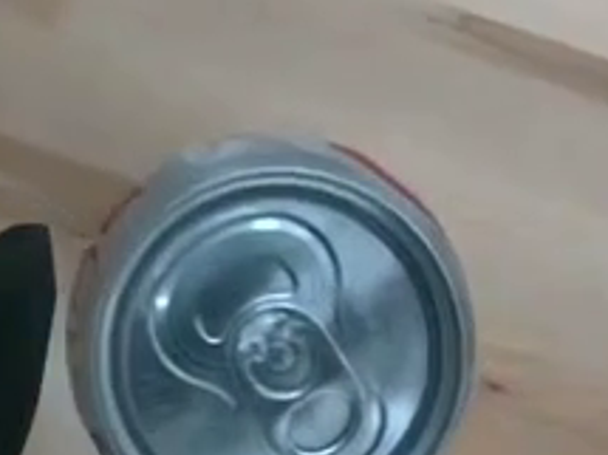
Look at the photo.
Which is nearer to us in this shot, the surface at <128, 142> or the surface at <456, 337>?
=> The surface at <456, 337>.
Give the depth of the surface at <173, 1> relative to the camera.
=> 0.251 m.
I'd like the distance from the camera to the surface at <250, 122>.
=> 0.254 m.
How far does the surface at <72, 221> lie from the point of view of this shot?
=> 0.251 m.
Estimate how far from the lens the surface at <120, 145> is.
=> 0.251 m.
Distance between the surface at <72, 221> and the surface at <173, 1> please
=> 0.067 m.
